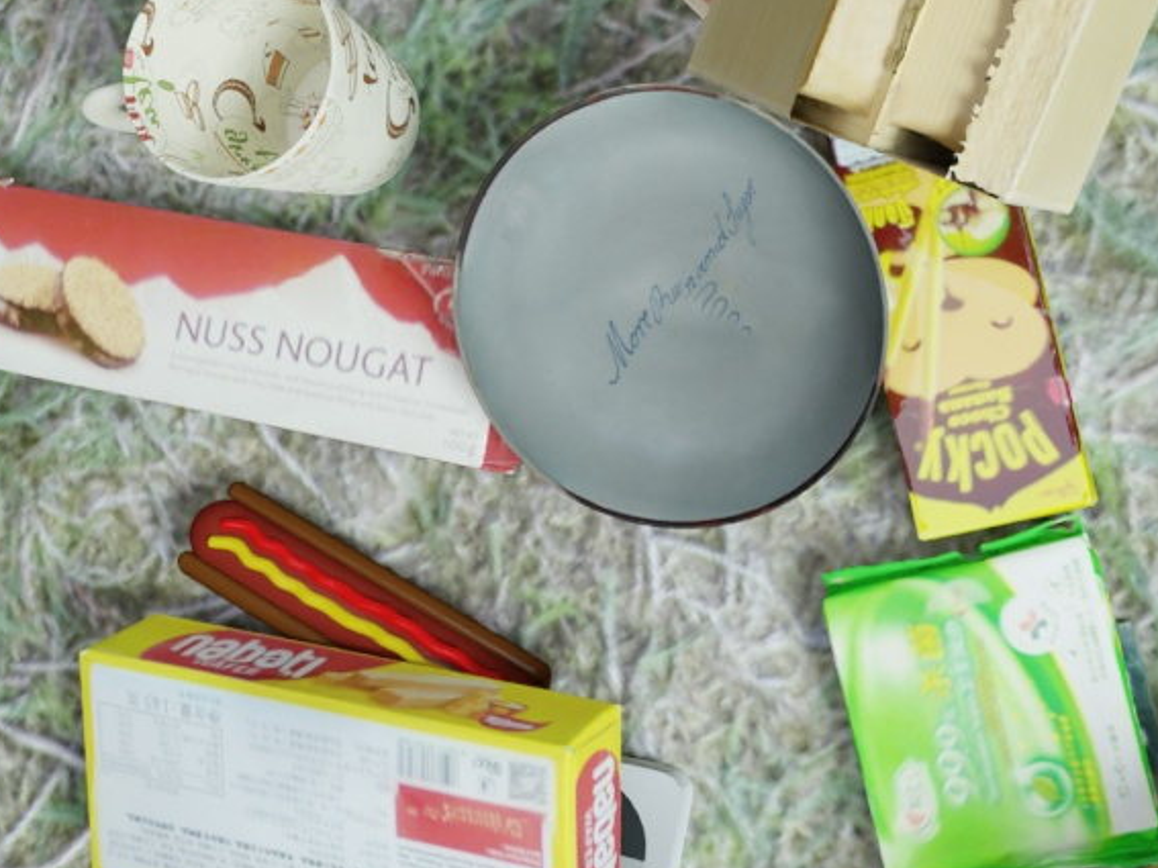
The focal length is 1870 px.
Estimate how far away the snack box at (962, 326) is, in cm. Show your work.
Edge pixels: (845, 142), (937, 541)
True size ≈ 14.1 cm
Size in the image = √((937 - 845)² + (541 - 142)²) = 409 px
Distance from the camera = focal length × true size / size in the image = 1870 × 14.1 / 409 = 64.5 cm
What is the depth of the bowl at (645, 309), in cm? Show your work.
Edge pixels: (670, 86), (670, 528)
True size ≈ 15.3 cm
Size in the image = 528 - 86 = 442 px
Distance from the camera = focal length × true size / size in the image = 1870 × 15.3 / 442 = 64.7 cm
